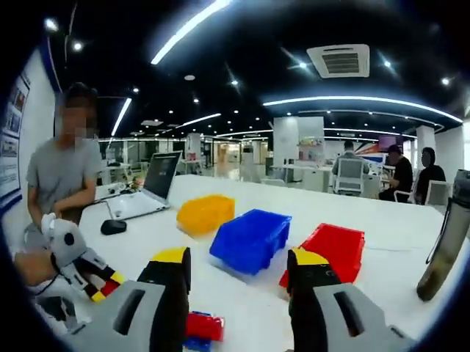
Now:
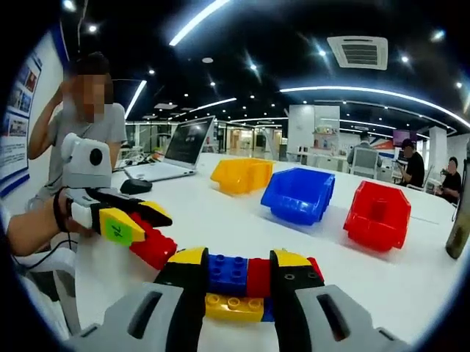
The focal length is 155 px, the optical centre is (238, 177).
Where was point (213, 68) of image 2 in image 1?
[195, 85]
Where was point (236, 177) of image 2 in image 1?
[198, 218]
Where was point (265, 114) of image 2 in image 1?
[250, 127]
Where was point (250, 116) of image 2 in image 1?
[236, 130]
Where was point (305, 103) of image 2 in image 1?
[289, 114]
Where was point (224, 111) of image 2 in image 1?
[209, 126]
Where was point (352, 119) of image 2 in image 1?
[337, 127]
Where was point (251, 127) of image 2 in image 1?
[238, 141]
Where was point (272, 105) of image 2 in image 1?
[257, 118]
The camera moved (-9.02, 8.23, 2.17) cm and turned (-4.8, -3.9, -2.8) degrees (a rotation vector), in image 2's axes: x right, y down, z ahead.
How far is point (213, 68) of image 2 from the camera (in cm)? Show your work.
Match in image 1: (195, 85)
Lens distortion: too large to triangulate
Estimated depth ~ 287.6 cm
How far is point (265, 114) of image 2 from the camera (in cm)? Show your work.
Match in image 1: (250, 127)
Lens distortion: too large to triangulate
Estimated depth ~ 469.6 cm
